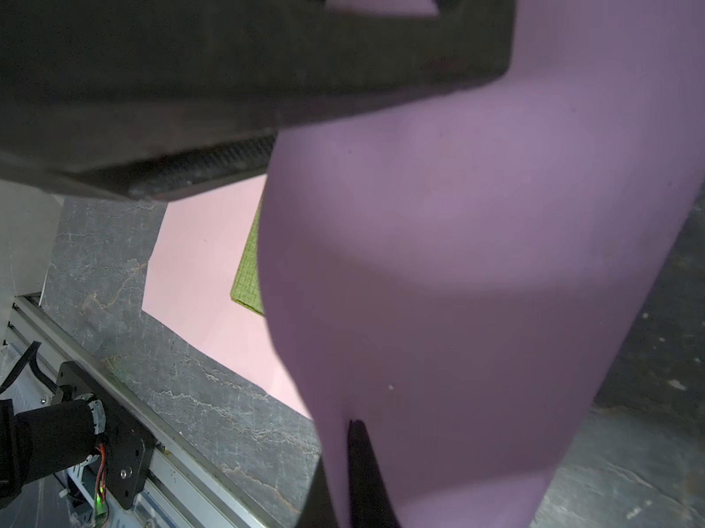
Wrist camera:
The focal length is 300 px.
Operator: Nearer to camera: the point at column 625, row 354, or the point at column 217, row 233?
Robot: the point at column 625, row 354
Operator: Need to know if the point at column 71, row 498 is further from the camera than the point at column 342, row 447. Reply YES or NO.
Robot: YES
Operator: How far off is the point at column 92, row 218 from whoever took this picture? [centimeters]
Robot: 40.0 cm
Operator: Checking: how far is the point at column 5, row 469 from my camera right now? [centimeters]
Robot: 26.3 cm
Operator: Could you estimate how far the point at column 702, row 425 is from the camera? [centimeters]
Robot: 13.7 cm
